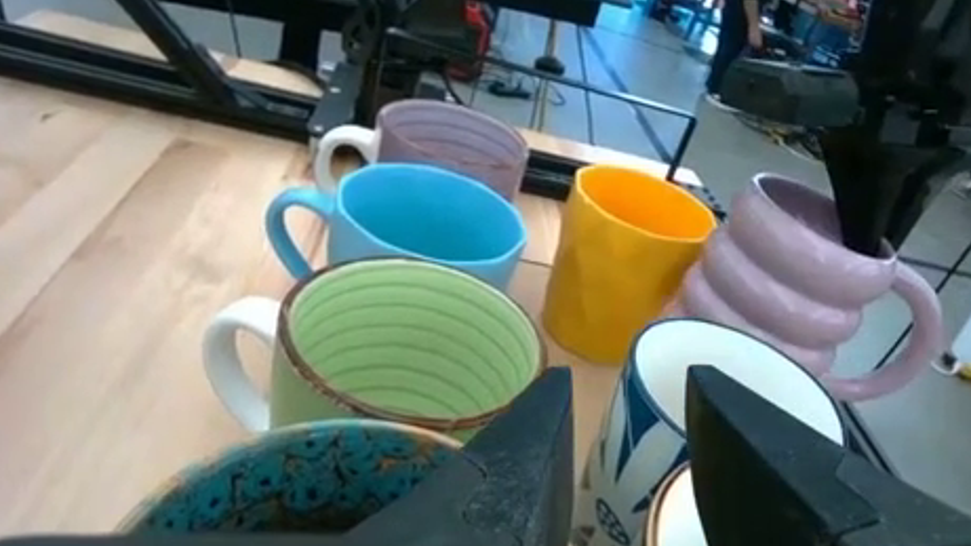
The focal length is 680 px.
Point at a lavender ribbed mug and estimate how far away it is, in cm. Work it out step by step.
Position in the image: (439, 133)
Endpoints: (317, 144), (527, 151)
Size in the image = sqrt((527 - 317)^2 + (151 - 144)^2) = 210 px
Real size ≈ 12.0 cm
Depth = focal length * real size / size in the image = 680 * 12.0 / 210 = 38.9 cm
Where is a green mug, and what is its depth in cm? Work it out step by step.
Position in the image: (405, 344)
Endpoints: (205, 339), (544, 353)
Size in the image = sqrt((544 - 205)^2 + (353 - 339)^2) = 339 px
Real size ≈ 12.4 cm
Depth = focal length * real size / size in the image = 680 * 12.4 / 339 = 24.9 cm
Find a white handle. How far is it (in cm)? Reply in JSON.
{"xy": [354, 135], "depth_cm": 38.2}
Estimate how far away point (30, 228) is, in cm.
43.2
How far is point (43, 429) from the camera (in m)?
0.322
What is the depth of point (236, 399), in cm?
26.3
